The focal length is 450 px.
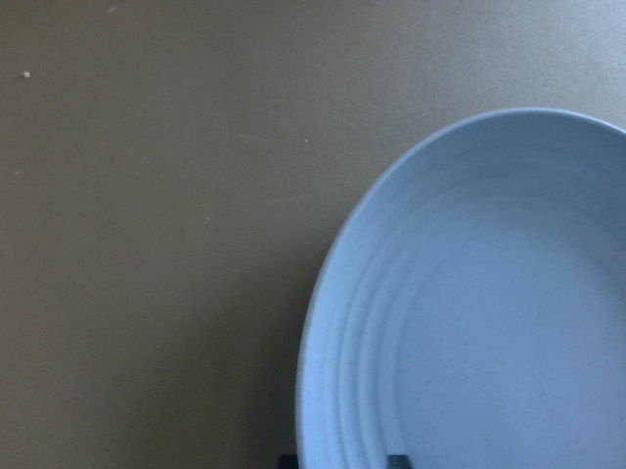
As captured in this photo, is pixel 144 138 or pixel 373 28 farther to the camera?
pixel 373 28

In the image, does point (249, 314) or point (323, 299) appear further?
point (249, 314)

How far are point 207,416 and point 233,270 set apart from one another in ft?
0.171

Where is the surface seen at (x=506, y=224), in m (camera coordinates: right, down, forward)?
(0.085, -0.006, 0.202)

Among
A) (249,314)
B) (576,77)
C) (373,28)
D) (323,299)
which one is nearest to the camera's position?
(323,299)

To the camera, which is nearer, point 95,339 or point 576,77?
point 95,339

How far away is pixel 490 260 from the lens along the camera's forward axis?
197 mm

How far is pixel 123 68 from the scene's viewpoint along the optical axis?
0.174 metres

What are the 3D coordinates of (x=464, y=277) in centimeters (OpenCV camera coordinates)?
(6.4, 1.7, 19.3)

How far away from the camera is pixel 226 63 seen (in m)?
0.186

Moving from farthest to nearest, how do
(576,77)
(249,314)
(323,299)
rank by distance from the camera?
(576,77), (249,314), (323,299)

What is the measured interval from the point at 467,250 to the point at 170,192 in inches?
4.87

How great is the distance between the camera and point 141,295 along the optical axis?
0.526 feet

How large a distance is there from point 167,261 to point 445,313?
0.112 m

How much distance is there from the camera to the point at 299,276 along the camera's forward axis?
17.8cm

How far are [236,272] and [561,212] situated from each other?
149 mm

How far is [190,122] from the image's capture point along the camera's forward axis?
0.177m

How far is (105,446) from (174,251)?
0.223 ft

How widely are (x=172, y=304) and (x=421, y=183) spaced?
0.105m

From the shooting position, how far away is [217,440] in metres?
0.158

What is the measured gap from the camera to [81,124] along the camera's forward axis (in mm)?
166

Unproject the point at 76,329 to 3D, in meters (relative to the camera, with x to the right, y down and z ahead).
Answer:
(-0.080, 0.031, 0.153)

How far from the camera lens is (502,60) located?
227 millimetres
